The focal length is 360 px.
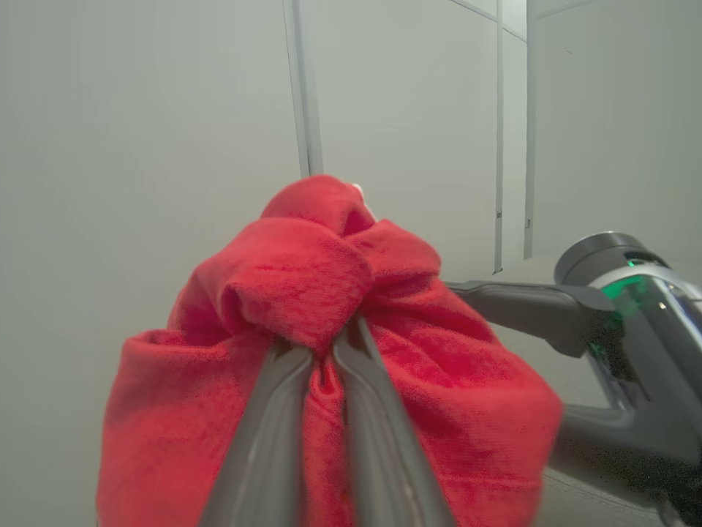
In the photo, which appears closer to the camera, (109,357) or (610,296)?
(610,296)

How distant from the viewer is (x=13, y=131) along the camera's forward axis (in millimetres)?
433

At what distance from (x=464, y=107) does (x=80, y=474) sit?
4.772 feet

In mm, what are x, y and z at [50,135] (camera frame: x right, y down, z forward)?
(-431, -184, 465)

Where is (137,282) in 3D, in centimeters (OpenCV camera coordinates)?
(-36.8, 3.4, 59.0)

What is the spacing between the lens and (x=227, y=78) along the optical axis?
65.5 centimetres

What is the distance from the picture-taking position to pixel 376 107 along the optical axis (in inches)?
38.07

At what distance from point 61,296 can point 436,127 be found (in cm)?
109.9

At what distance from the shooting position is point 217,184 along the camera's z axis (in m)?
0.673

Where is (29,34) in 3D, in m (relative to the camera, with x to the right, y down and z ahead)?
(-0.437, -0.314, 0.426)

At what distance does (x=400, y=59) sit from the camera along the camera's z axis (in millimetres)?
1005

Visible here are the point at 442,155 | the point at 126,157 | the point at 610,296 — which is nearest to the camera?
the point at 610,296

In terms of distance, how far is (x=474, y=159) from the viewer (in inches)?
54.87

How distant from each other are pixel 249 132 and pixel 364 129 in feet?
1.154

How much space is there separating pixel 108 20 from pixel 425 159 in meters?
0.905

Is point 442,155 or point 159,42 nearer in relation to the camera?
point 159,42

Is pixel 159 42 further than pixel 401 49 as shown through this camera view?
No

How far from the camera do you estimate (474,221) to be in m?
1.470

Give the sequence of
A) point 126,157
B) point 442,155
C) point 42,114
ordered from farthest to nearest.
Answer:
point 442,155 > point 126,157 > point 42,114

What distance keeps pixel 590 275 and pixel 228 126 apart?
0.678m

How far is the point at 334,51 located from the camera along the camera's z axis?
83.3 centimetres

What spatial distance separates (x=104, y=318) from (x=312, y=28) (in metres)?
0.732

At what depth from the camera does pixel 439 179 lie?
1239 mm
